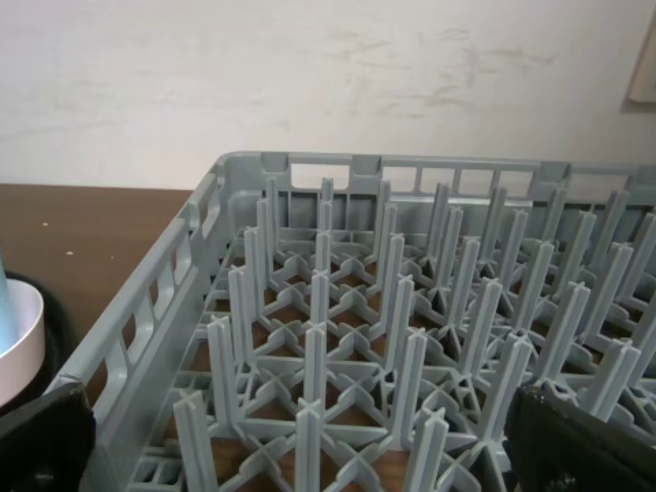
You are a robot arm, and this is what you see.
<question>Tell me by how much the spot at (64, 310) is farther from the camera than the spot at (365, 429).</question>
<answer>approximately 112 millimetres</answer>
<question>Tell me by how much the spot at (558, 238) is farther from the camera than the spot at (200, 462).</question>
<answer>approximately 287 millimetres</answer>
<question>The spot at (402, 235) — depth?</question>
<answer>approximately 326 millimetres</answer>
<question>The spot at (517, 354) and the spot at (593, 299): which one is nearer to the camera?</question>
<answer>the spot at (517, 354)</answer>
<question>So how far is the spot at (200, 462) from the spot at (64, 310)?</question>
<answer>approximately 257 millimetres</answer>
